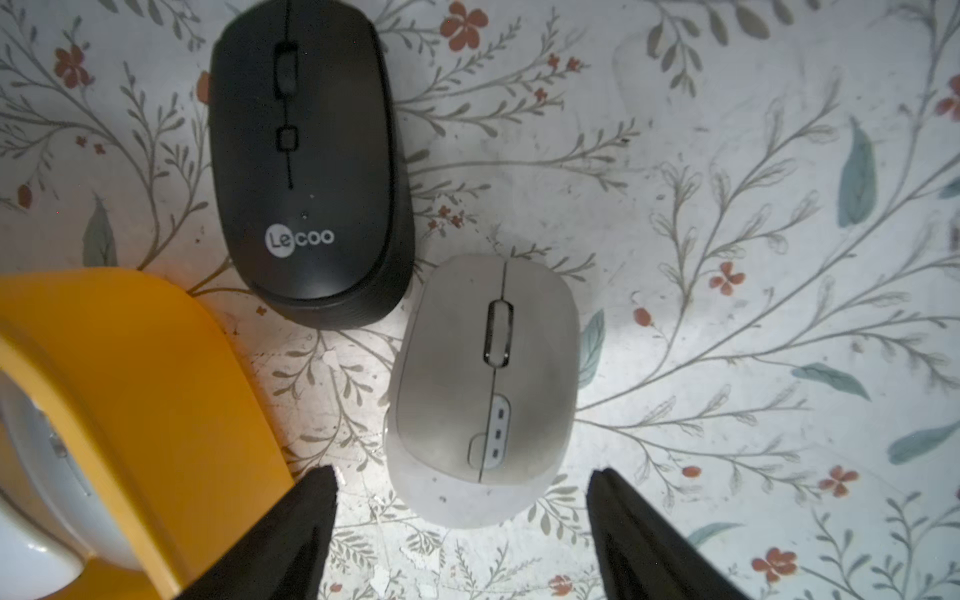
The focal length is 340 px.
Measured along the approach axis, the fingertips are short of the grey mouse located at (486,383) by 2.2 cm.
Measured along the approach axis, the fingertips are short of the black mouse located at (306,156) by 4.9 cm.
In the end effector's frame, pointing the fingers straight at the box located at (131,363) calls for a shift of 9.5 cm to the left and 2.9 cm up.
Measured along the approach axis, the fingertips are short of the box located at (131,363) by 1.3 cm.
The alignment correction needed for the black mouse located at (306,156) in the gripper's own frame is 5.1 cm to the left and 7.7 cm up.
